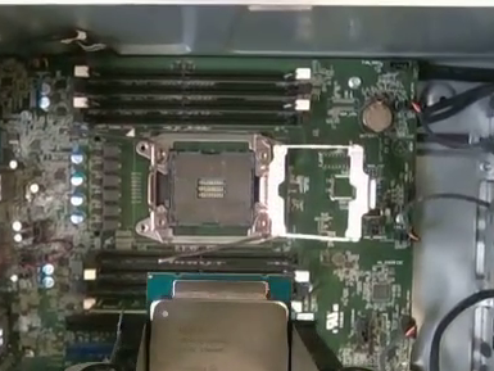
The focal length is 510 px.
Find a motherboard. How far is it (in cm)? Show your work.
Location: (157, 167)
Opposite edges: (8, 218), (408, 218)
Apparent size = 408 - 8 = 400 px
Real size ~ 27.9 cm
Distance = focal length * real size / apparent size = 510 * 27.9 / 400 = 35.6 cm
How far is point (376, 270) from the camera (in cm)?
35.8
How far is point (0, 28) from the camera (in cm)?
28.3
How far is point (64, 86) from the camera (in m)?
0.35
